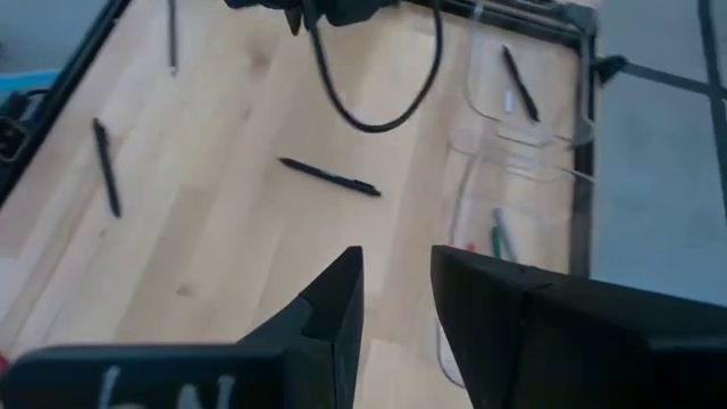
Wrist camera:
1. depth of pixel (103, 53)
52.2 cm
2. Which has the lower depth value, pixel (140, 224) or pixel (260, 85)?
pixel (140, 224)
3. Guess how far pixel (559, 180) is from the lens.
54.3 cm
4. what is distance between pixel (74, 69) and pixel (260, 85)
25.3 cm
